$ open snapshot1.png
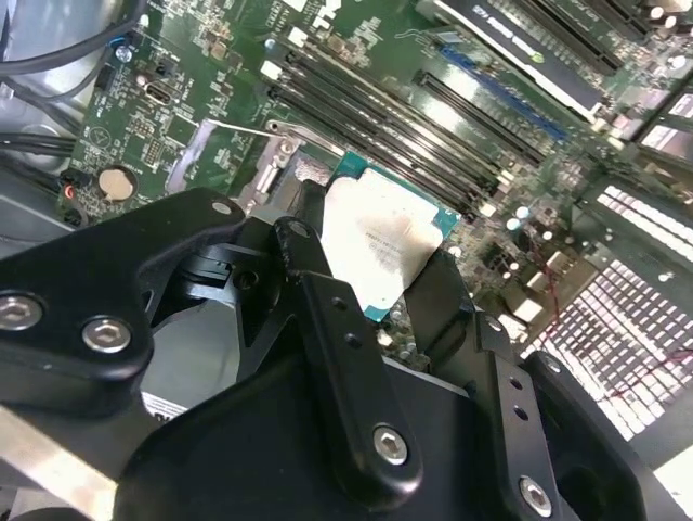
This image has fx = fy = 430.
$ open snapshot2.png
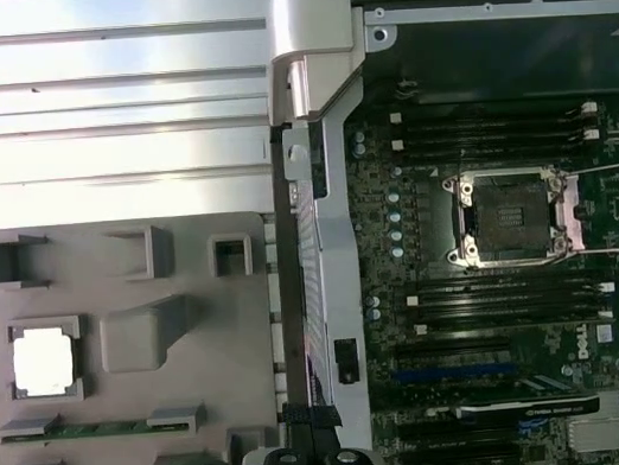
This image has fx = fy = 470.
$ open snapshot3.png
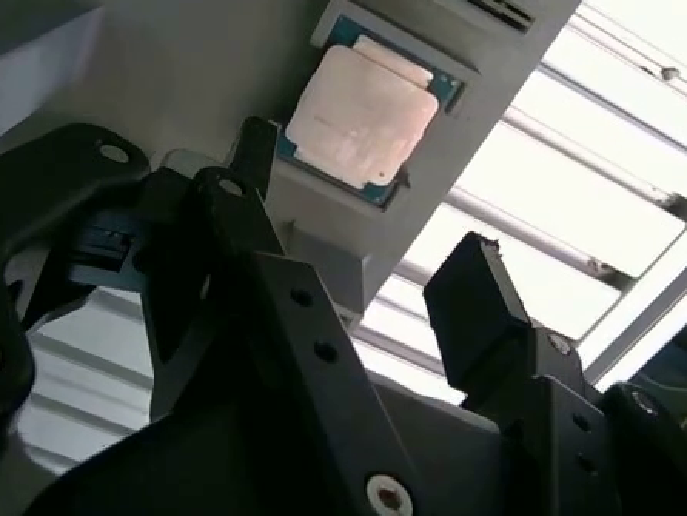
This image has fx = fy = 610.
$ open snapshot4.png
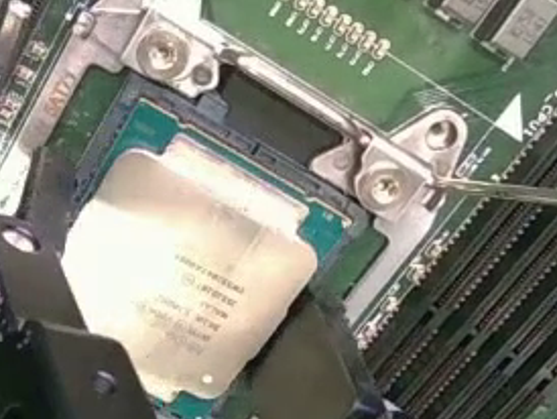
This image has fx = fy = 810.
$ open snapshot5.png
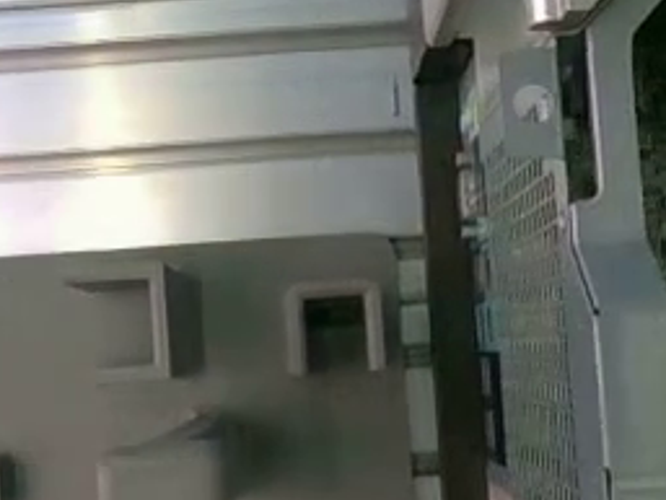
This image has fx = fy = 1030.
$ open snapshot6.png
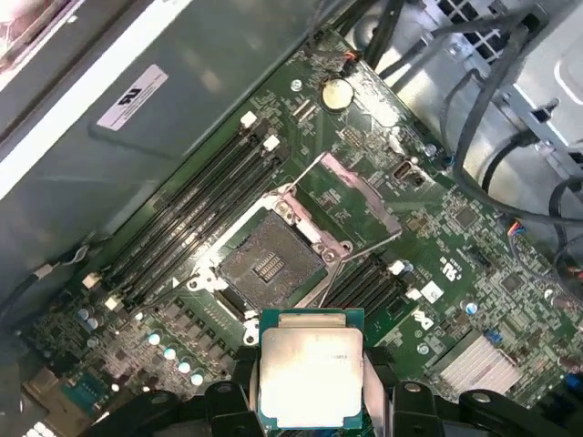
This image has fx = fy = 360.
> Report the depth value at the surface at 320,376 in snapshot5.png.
36.6 centimetres
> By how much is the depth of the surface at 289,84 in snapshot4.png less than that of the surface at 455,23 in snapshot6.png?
9.7 centimetres
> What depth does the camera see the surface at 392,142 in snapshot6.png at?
24.8 centimetres
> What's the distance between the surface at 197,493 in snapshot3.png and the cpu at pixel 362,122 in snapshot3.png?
16.3 centimetres
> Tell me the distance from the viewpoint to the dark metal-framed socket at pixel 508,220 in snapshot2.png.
36.9 centimetres
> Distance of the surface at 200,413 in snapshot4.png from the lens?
16.4 centimetres
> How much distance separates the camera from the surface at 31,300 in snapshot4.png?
9.5 centimetres
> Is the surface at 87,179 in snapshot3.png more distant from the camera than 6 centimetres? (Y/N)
Y
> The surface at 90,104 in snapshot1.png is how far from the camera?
24.3 centimetres
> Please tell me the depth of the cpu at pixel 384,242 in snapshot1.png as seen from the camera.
14.5 centimetres
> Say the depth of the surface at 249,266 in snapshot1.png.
10.6 centimetres
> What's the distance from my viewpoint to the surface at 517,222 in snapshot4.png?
16.5 centimetres
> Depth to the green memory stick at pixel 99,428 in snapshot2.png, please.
34.2 centimetres
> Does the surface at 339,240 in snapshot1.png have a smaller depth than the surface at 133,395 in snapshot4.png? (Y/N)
N
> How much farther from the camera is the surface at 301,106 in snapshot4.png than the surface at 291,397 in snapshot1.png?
7.7 centimetres
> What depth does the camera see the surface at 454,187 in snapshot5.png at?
35.7 centimetres
